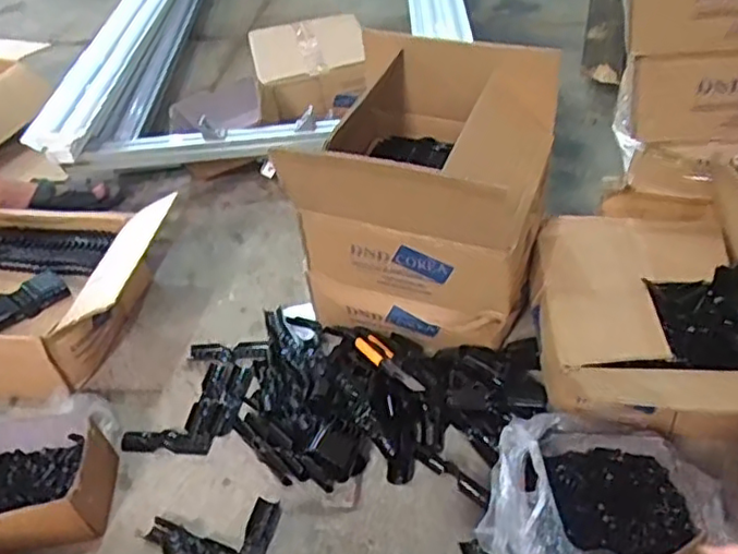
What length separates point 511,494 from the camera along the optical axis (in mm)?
780

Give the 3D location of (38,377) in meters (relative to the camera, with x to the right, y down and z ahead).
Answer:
(-0.496, 0.152, 1.068)

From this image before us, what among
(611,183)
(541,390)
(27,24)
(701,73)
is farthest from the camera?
(27,24)

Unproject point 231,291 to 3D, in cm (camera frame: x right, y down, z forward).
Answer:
(-24.3, 2.6, 124.2)

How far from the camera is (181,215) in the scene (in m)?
1.383

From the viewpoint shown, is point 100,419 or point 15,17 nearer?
point 100,419

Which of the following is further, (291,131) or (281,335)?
(291,131)

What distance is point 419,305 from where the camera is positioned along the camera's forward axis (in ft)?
3.272

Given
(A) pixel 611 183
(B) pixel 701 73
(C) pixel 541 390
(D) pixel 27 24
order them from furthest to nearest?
(D) pixel 27 24 → (A) pixel 611 183 → (C) pixel 541 390 → (B) pixel 701 73

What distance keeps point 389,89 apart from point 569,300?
0.423m

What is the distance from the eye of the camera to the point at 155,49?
68.63 inches

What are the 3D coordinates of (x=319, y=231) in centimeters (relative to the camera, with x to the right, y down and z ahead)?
(-6.8, -6.3, 96.9)

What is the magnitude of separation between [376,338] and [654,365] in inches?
15.54

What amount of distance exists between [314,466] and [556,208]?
0.744 meters

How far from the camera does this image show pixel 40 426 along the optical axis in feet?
3.227

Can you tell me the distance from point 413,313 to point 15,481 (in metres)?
0.591

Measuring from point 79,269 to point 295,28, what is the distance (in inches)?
30.57

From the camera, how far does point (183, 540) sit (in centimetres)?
88.0

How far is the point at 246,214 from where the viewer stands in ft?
4.552

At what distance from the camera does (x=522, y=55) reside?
0.965 m

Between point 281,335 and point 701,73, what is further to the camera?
point 281,335

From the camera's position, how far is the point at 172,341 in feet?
3.777

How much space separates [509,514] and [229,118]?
976 mm
